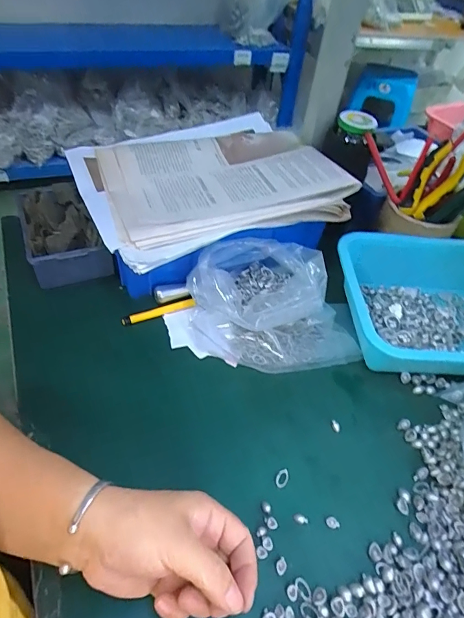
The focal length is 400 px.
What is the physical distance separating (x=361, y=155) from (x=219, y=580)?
491 mm

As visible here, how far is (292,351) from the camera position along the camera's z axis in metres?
0.450

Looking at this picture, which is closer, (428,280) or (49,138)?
(428,280)

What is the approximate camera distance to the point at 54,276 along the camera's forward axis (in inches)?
18.82

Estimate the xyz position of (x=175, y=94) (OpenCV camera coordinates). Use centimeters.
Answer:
(-25.6, -98.3, 181.7)

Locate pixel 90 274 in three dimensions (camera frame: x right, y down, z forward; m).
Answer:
(-0.175, -0.043, 0.491)

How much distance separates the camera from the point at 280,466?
36.8 cm

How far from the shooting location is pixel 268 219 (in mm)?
451

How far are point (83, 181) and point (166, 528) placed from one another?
17.06 inches

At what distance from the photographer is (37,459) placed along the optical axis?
28.1 centimetres

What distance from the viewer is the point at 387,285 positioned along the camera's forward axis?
0.528 metres

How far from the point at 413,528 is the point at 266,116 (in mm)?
1761

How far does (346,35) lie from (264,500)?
1.635 feet

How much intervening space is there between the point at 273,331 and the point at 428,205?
254 mm

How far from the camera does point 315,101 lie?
1.653 ft

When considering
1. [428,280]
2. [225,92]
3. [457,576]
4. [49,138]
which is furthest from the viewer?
[49,138]

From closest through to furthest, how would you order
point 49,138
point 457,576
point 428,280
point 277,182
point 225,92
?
1. point 457,576
2. point 277,182
3. point 428,280
4. point 225,92
5. point 49,138

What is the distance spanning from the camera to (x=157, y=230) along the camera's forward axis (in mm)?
416

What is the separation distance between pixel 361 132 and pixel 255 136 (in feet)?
0.472

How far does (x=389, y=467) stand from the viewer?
381mm

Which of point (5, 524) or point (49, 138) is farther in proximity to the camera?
point (49, 138)

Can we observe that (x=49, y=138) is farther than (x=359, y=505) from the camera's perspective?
Yes

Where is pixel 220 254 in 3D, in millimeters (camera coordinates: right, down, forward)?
(-14, -62, 454)
